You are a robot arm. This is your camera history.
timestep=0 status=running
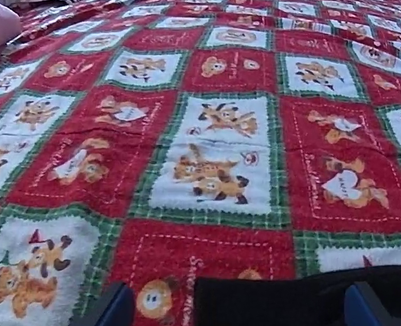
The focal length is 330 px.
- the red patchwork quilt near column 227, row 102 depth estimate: 0.287 meters.
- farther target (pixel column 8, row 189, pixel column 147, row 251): Pixel column 8, row 189.
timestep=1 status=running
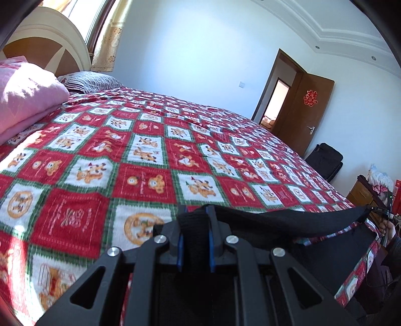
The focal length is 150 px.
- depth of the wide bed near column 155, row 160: 0.305 meters.
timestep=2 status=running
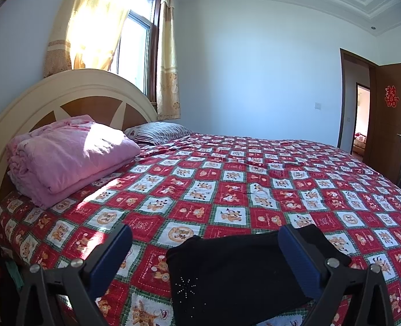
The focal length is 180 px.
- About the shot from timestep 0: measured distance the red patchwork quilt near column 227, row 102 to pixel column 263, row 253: 0.160 meters.
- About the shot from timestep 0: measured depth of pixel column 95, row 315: 0.084 meters.
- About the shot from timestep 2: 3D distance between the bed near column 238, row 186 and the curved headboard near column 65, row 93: 0.994 meters.
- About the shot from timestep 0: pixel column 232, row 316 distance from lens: 0.119 meters.
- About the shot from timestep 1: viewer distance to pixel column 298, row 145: 2.347 meters.
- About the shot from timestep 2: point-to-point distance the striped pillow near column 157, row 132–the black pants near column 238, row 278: 1.165 meters.
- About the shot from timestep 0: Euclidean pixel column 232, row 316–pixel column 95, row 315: 0.059 meters.
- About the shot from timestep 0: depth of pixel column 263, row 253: 0.163 meters.
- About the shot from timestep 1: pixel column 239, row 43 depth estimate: 1.696 meters.
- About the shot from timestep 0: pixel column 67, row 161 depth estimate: 0.228 meters.
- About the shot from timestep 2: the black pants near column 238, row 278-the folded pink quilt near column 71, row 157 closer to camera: The black pants.
